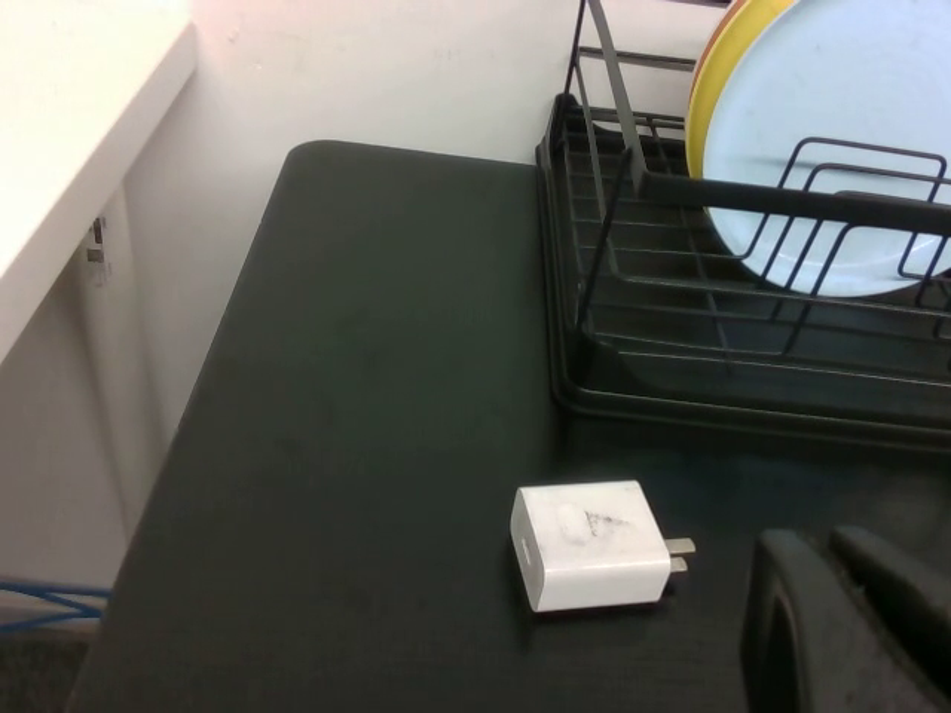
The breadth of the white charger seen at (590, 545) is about 6.1 centimetres.
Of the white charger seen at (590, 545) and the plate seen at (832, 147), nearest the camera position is the white charger.
